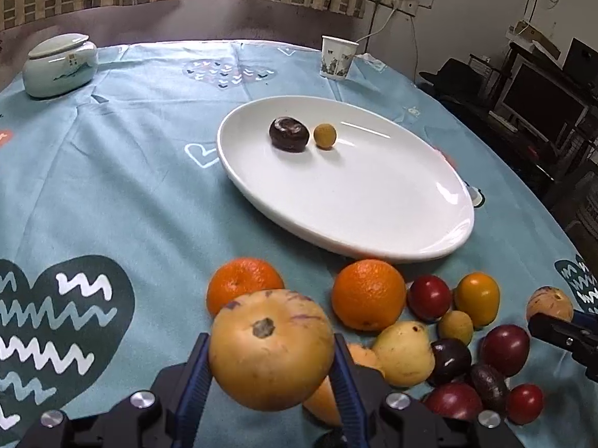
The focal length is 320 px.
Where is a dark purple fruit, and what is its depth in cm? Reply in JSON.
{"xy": [288, 133], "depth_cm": 29.5}
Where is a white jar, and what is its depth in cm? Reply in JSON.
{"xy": [62, 64], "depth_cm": 33.2}
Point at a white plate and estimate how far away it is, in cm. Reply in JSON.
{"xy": [382, 193], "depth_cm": 29.0}
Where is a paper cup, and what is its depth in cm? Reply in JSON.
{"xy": [339, 52], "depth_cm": 48.9}
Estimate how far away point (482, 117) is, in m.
0.909
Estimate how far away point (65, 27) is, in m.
0.724
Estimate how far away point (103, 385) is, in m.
0.145
